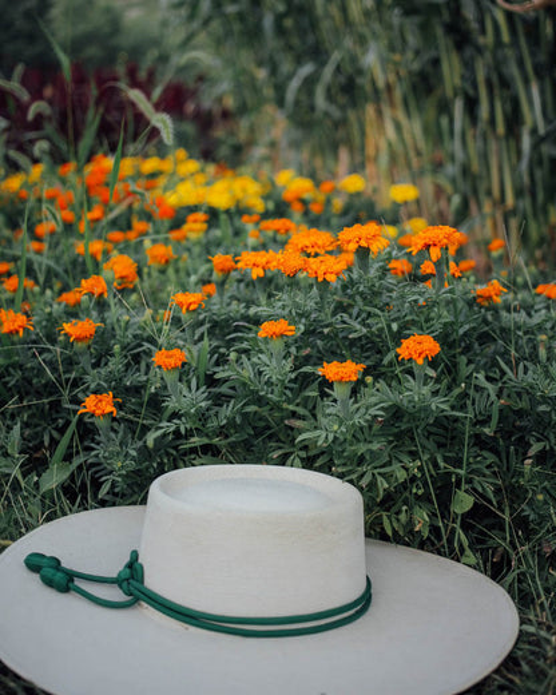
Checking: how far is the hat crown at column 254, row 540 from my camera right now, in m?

1.009 meters

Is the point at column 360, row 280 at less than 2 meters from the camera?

Yes

